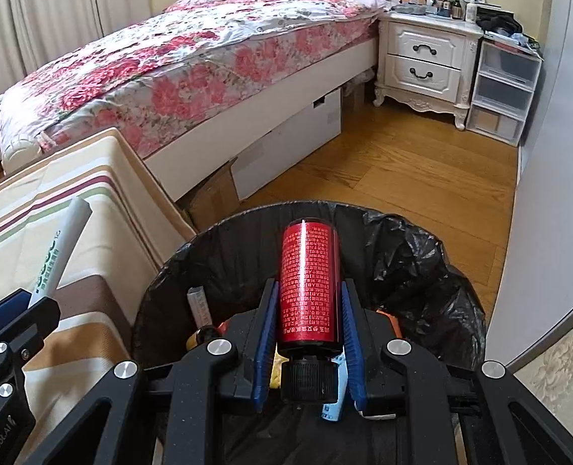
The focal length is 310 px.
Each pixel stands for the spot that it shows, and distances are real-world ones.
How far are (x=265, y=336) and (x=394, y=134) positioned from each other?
1508 mm

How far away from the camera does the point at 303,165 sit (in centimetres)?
129.4

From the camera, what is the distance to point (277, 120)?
3.474 feet

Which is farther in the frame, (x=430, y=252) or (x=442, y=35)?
(x=442, y=35)

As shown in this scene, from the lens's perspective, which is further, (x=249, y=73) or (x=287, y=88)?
(x=287, y=88)

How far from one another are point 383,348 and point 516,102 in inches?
66.34

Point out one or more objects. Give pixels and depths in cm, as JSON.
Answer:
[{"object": "bin", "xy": [421, 250], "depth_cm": 24.3}, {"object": "black cap", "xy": [309, 380], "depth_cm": 9.5}]

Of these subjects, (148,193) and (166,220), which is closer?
(148,193)

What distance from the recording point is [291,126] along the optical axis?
3.799 feet

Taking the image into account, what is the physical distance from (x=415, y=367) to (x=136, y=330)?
227mm

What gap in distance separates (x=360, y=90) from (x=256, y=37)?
88.1cm

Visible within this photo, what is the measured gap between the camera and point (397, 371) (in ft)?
0.230

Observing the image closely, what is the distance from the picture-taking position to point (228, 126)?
0.887 metres

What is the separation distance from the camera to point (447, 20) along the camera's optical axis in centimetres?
113.4

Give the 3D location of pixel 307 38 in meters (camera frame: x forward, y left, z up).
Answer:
(0.956, -0.063, 0.691)

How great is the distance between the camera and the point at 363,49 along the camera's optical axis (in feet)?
4.287

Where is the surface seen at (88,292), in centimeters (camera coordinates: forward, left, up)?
(17.0, 12.9, -4.1)

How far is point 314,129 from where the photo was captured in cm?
127.5
